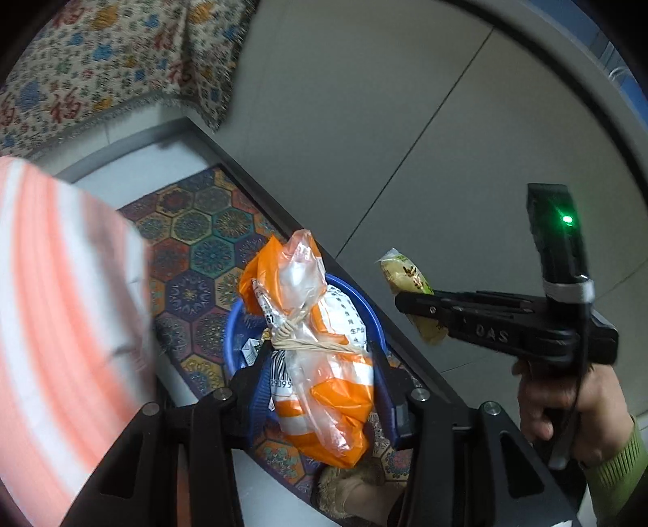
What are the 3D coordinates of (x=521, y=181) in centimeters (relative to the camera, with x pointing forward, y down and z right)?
(25.2, -14.4, 29.6)

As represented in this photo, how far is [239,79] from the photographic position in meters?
0.49

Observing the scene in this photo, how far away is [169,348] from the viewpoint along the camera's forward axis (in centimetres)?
49.1

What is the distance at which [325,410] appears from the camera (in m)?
0.09

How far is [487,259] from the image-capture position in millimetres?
358

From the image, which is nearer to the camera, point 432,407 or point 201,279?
point 432,407

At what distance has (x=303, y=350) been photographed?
0.345ft

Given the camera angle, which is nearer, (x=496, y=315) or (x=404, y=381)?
(x=404, y=381)

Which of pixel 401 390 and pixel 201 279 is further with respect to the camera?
pixel 201 279

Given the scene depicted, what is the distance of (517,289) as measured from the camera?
1.103 feet

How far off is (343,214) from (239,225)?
35.4 centimetres

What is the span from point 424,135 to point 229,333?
42.1cm

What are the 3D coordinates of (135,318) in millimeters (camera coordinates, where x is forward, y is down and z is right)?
(172, 34, -160)

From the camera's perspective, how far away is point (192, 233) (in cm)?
65.5

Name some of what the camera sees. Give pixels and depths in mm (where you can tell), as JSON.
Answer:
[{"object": "orange-and-clear bag", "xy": [313, 356]}, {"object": "striped tablecloth", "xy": [53, 308]}, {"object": "patterned mat", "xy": [194, 243], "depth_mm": 644}, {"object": "blue basket", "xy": [374, 320], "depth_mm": 410}]

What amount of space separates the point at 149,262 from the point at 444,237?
0.45 meters

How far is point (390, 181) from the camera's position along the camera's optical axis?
0.42m

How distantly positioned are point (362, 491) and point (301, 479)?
164 mm
